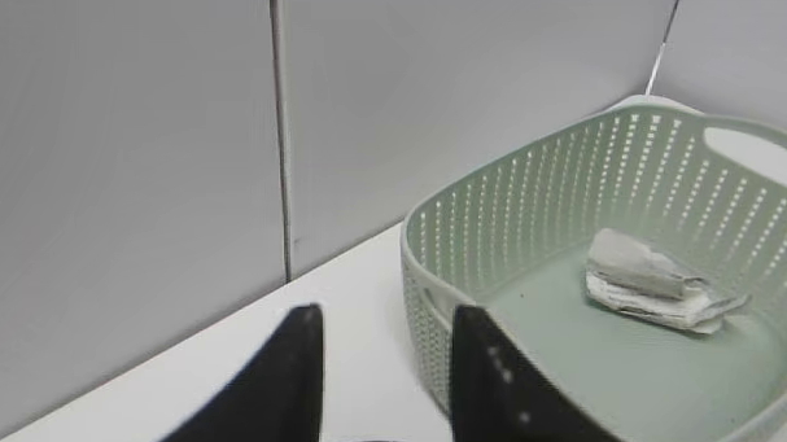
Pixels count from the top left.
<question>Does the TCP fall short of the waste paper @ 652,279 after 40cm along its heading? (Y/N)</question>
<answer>N</answer>
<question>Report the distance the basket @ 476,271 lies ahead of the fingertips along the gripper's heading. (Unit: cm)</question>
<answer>Looks like 20.9cm.</answer>
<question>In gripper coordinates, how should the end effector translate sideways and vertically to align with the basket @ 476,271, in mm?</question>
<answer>It's 53mm to the right and 95mm down.</answer>
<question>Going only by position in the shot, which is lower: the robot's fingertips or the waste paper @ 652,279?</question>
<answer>In the shot, the robot's fingertips appear lower than the waste paper @ 652,279.</answer>
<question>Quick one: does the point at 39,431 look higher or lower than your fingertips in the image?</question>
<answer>The point at 39,431 is lower in the image.</answer>
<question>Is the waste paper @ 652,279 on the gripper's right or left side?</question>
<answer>That's right.</answer>
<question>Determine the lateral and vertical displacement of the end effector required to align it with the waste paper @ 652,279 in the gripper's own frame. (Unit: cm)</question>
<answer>Go 14.8cm to the right and 9.8cm down.</answer>
